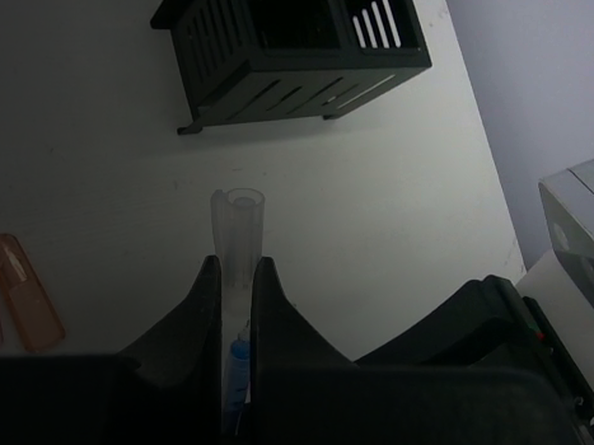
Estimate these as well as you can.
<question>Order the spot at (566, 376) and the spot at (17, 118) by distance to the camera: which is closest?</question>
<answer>Of the spot at (566, 376) and the spot at (17, 118), nearest the camera position is the spot at (566, 376).</answer>
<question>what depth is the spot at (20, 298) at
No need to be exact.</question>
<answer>The spot at (20, 298) appears at a camera distance of 13 in.</answer>
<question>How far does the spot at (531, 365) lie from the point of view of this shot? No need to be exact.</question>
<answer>From the lens, the spot at (531, 365) is about 7 in away.</answer>
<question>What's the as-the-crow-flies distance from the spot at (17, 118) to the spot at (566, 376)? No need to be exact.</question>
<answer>The Euclidean distance from the spot at (17, 118) to the spot at (566, 376) measures 15 in.</answer>
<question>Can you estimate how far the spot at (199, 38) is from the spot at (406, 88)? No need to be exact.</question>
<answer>The 3D distance between the spot at (406, 88) and the spot at (199, 38) comes to 12 in.</answer>
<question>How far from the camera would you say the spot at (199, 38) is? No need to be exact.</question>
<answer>The distance from the camera to the spot at (199, 38) is 15 in.</answer>
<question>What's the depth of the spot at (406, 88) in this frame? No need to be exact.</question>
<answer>Looking through the camera, the spot at (406, 88) is about 24 in away.</answer>
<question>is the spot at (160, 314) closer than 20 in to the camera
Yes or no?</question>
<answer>Yes.</answer>
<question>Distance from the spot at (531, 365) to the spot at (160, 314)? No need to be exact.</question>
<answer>The real-world distance between the spot at (160, 314) and the spot at (531, 365) is approximately 11 in.</answer>
